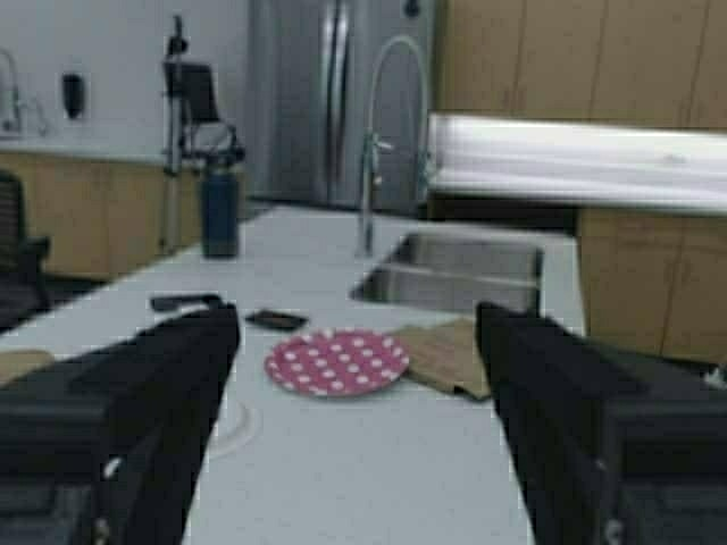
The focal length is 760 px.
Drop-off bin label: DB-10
Q1. How far from the camera would you say the pink dotted plate at <335, 363> is?
A1. 3.6 feet

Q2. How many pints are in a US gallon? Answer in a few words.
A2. Eight pints

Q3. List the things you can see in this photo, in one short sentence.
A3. There is a dotted plate, a brown paper item, a blue bottle, a sink with a tall faucet, a fridge and wooden cabinets.

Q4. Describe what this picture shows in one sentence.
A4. A gripper's two dark fingers reach over a white kitchen counter that holds a plate and a few other items, with a sink and cabinets behind.

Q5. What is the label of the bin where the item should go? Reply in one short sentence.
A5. The item should go in the bin labelled DB-10.

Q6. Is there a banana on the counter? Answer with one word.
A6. No

Q7. Is the surface at <627, 267> further away from the camera than the surface at <342, 513>?
A7. yes

